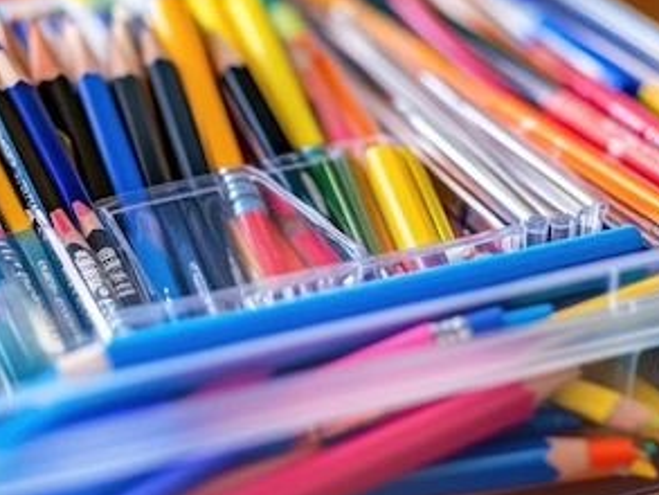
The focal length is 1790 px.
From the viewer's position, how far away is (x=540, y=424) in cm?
55

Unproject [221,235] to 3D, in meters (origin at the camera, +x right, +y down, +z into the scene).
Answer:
(-0.04, 0.00, 0.60)

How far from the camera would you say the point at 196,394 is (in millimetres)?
505

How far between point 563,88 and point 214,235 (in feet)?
0.60

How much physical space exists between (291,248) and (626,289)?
11 centimetres

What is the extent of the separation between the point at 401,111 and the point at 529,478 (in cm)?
19

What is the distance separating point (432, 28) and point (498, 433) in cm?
27

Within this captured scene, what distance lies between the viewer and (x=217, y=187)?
62cm

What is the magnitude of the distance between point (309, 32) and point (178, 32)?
0.08 meters

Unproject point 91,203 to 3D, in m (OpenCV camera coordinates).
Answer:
(-0.08, -0.01, 0.61)

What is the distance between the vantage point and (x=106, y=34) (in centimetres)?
69

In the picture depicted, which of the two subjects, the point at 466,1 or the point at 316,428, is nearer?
the point at 316,428

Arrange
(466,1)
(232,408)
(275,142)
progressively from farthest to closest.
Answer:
1. (466,1)
2. (275,142)
3. (232,408)

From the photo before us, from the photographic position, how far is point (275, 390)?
0.50 meters

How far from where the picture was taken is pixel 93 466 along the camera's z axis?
0.48m

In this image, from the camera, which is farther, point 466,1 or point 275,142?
point 466,1

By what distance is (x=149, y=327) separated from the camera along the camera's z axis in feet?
1.77

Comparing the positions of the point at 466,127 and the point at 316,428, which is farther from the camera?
the point at 466,127

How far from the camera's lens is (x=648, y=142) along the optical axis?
0.67 metres

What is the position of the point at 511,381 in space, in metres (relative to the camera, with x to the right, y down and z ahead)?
(0.05, 0.04, 0.54)

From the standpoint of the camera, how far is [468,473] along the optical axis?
0.55 metres

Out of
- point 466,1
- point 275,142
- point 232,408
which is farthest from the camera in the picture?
point 466,1

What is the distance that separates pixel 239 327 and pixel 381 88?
0.71 ft
